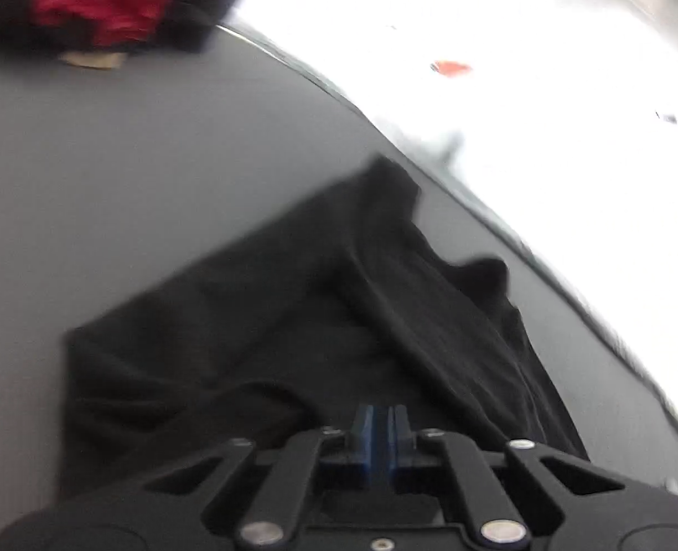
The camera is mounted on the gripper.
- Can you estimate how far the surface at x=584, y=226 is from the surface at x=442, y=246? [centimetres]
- About 22.2 cm.
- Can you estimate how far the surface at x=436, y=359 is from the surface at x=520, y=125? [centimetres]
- About 37.1 cm.
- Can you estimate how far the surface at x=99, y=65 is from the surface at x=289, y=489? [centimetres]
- About 55.0 cm.
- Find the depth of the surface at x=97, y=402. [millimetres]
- About 187 mm.
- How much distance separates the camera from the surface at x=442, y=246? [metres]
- About 0.462 m.
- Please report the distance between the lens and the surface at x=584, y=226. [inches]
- About 19.4 in.
